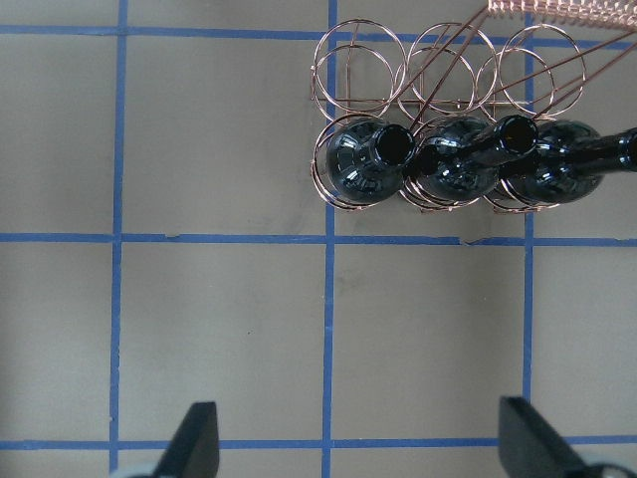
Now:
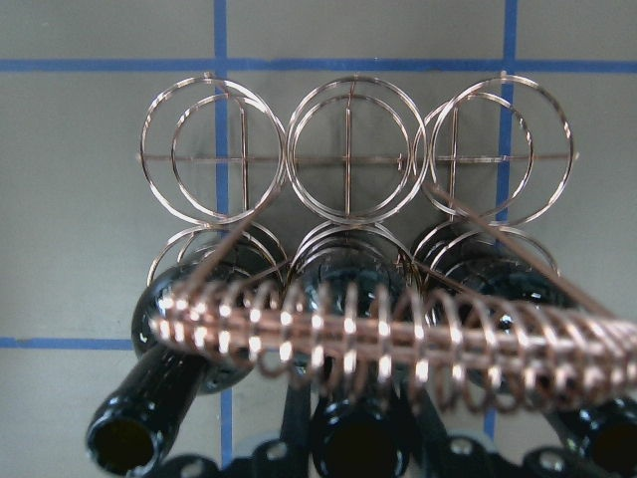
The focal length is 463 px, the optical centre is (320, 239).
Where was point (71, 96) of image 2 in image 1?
[224, 54]
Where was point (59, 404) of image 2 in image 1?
[197, 288]
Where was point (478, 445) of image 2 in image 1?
on the gripper
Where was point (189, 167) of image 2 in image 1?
[308, 106]
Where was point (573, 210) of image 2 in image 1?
hidden
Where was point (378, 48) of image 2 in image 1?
[441, 27]
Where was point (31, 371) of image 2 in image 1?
[177, 262]
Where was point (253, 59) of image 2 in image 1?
[355, 32]
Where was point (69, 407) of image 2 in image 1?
[205, 291]
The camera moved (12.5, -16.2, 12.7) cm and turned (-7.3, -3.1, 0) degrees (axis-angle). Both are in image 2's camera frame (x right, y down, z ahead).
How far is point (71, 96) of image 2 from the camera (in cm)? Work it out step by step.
In image 1: (224, 54)
Lens distortion: small
Corrected for the turn = (224, 54) rotated by (7.3, 3.1, 0) degrees = (245, -16)
Disparity in x = 245 - 71 = 174 px
Pixels from centre = 245 - 320 = -75 px
Depth = (focal length * move right - pixels from centre * move ahead) / disparity = (463 * 12.5 - (-75) * 12.7) / 174 = (5787.5 - (-952.5)) / 174 = 6740 / 174 = 38.7 cm
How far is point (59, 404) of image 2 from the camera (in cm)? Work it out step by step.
In image 1: (197, 288)
Lens distortion: small
Corrected for the turn = (197, 288) rotated by (7.3, 3.1, 0) degrees = (224, 229)
Disparity in y = 229 - 404 = -175 px
Pixels from centre = 229 - 239 = -10 px
Depth = (focal length * move down - pixels from centre * move ahead) / disparity = (463 * (-16.2) - (-10) * 12.7) / (-175) = (-7500.6 - (-127)) / (-175) = -7373.6 / (-175) = 42.1 cm
